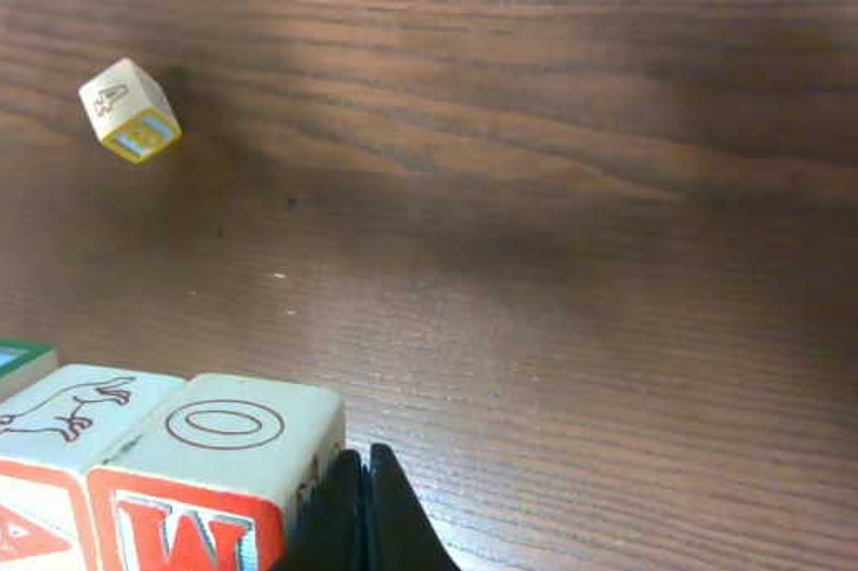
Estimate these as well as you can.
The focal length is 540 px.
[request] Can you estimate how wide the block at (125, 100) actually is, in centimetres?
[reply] About 3.5 cm.
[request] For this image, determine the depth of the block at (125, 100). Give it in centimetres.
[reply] About 24.1 cm.
